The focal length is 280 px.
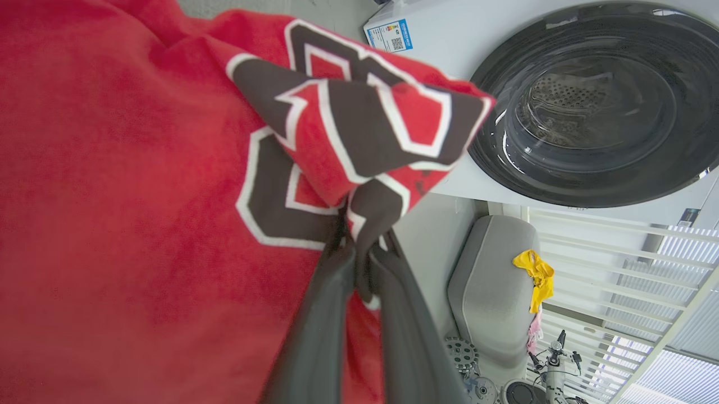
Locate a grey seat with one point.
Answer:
(495, 285)

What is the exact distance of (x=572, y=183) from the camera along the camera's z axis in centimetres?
53.8

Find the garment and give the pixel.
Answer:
[140,197]

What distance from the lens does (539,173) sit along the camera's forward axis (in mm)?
562

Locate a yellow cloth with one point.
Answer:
(536, 275)

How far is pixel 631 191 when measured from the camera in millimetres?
483

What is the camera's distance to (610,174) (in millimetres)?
504

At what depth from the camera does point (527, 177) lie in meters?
0.57
